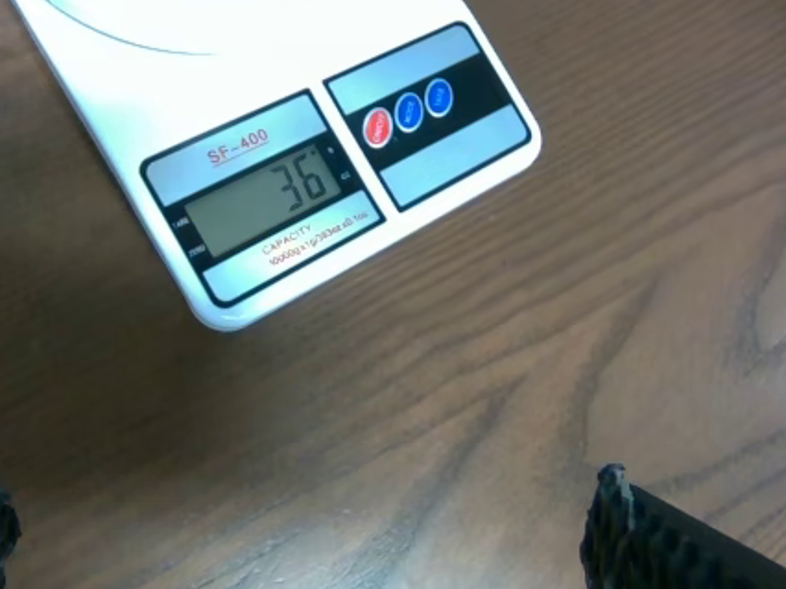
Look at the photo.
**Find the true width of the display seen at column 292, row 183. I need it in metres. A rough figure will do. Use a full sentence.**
To grasp the display seen at column 292, row 183, the gripper must open about 0.02 m.

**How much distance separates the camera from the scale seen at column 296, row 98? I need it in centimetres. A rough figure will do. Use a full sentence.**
The estimated depth of the scale seen at column 296, row 98 from the camera is 21 cm.

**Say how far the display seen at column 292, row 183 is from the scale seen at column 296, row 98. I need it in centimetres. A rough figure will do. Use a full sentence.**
The distance from the display seen at column 292, row 183 to the scale seen at column 296, row 98 is 3 cm.

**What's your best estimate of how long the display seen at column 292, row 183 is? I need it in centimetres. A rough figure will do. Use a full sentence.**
The actual length of the display seen at column 292, row 183 is close to 5 cm.

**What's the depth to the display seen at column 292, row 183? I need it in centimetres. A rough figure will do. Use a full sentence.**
The distance between the lens and the display seen at column 292, row 183 is 21 cm.

